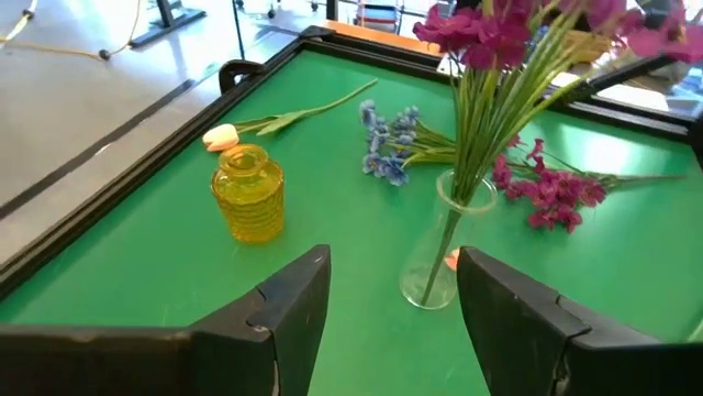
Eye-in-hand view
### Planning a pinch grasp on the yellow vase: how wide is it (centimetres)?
Approximately 6.7cm.

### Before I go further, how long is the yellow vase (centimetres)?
Approximately 10.8cm.

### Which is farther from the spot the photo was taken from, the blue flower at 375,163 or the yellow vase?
The blue flower.

